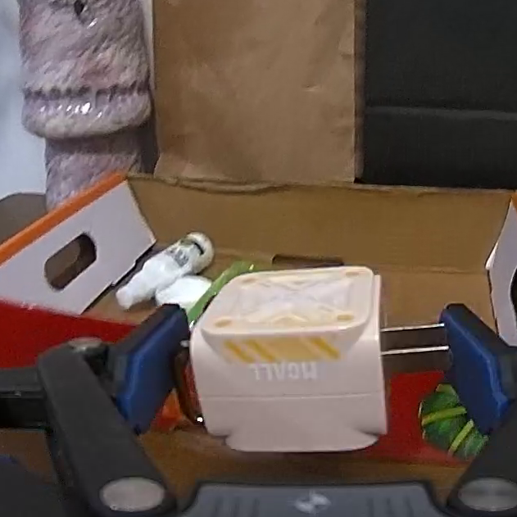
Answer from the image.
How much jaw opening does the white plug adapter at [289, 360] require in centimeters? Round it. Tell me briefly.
It measures about 4 centimetres.
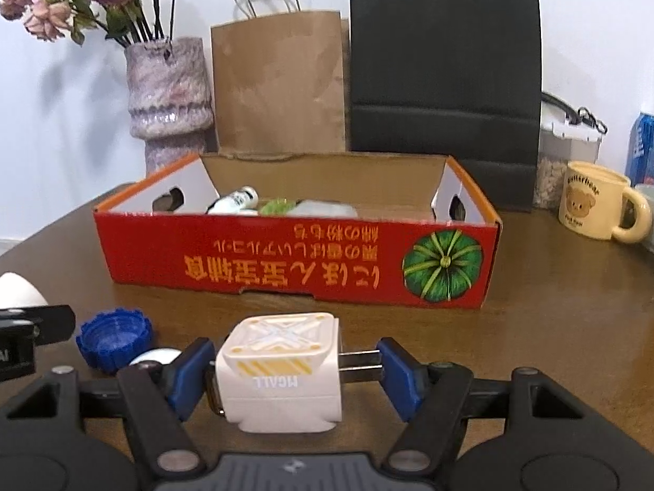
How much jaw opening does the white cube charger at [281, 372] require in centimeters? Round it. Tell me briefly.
It measures about 4 centimetres.
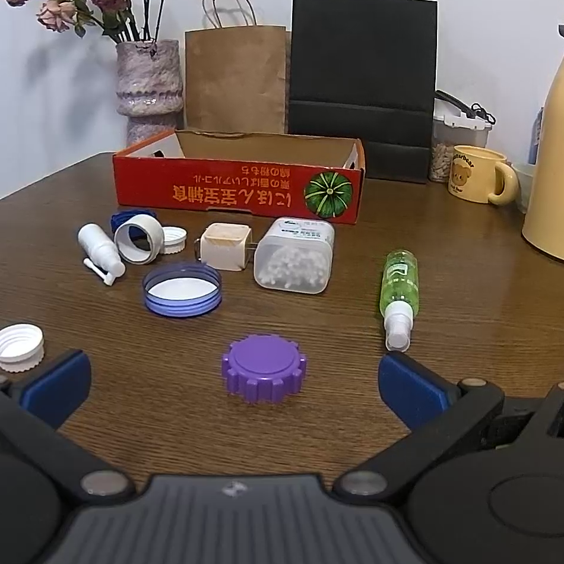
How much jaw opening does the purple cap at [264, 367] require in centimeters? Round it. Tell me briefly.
It measures about 5 centimetres.
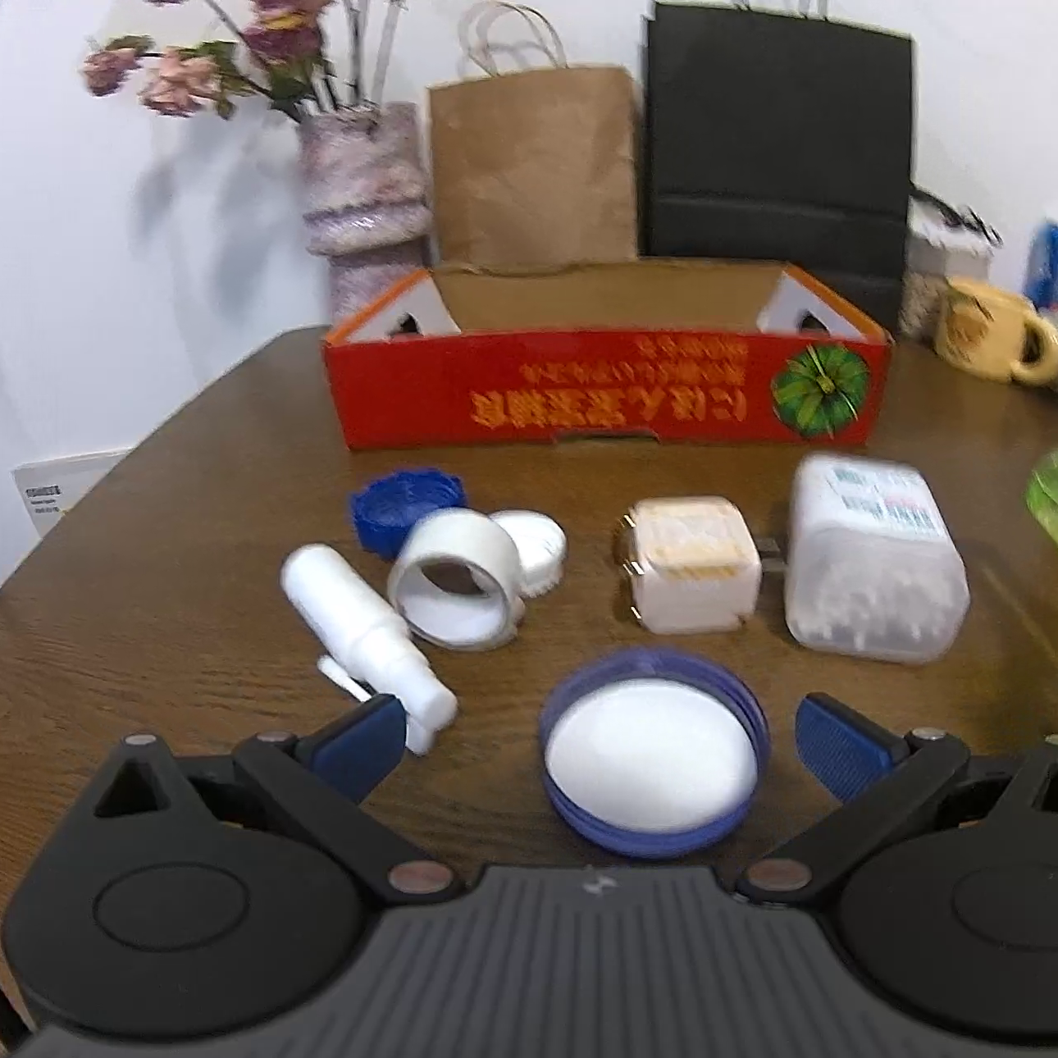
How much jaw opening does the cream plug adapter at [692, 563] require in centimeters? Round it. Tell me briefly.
It measures about 5 centimetres.
